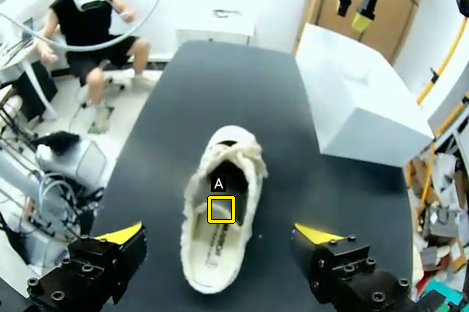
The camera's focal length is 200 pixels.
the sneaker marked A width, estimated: 82 mm
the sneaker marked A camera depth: 223 mm
